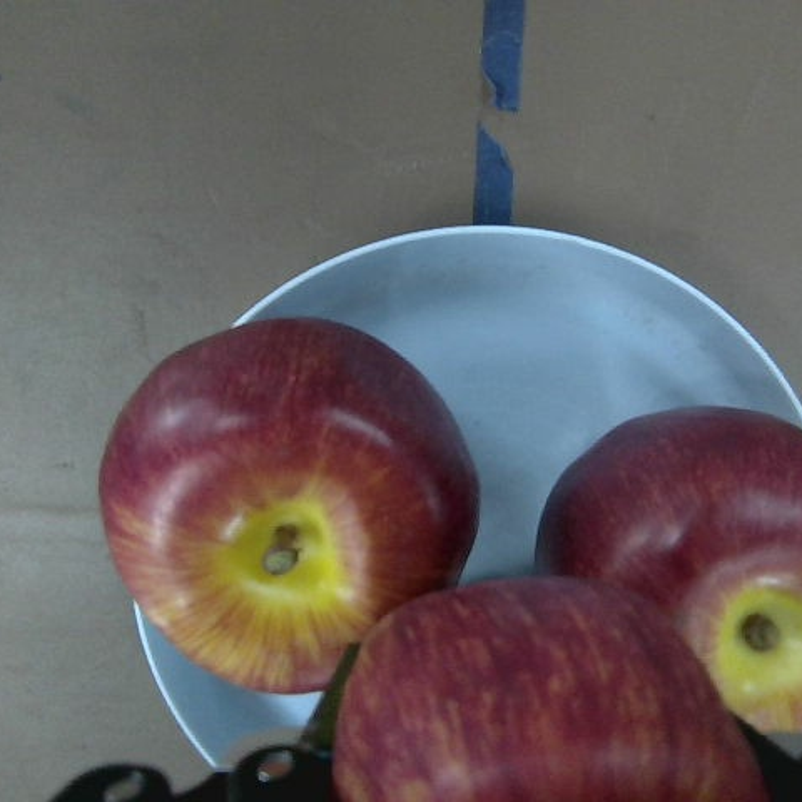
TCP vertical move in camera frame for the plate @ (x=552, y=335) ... up
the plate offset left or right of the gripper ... right 1.5cm
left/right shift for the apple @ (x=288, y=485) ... left 4.1cm
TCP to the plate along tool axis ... 4.8cm
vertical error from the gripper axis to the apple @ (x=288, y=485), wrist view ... up 4.4cm
